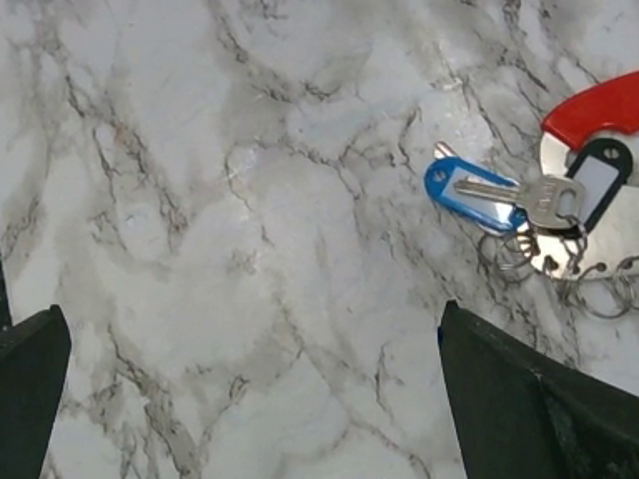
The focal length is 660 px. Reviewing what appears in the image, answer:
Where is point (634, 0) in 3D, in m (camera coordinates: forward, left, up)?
(0.299, -0.141, 0.107)

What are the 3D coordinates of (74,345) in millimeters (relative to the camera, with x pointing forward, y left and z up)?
(343, 132, -57)

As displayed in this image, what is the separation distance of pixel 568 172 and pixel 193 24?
0.692 feet

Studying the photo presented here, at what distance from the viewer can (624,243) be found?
281mm

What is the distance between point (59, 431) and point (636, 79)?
1.073 feet

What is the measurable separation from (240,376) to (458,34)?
0.196 m

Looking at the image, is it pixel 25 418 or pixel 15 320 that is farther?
pixel 15 320

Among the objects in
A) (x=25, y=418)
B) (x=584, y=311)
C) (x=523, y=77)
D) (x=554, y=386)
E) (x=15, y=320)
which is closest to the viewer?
(x=554, y=386)

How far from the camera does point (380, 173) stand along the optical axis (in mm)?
315

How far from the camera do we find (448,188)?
0.985 ft

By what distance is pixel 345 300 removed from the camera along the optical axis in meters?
0.309

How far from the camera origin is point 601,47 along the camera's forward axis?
0.981 ft

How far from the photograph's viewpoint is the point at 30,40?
0.388 m

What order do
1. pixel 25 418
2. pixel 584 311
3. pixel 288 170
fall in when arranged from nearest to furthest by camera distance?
pixel 25 418, pixel 584 311, pixel 288 170

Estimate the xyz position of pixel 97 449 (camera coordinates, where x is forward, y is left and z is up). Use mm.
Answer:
(329, 115, -109)

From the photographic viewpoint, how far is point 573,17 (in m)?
0.305

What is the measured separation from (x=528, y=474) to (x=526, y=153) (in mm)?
221

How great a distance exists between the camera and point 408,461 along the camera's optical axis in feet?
0.950

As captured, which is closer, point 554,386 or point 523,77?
point 554,386

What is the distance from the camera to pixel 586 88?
0.976 ft

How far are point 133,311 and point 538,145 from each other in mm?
214

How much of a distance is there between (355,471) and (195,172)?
16.8 cm

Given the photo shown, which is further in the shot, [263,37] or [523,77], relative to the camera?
[263,37]
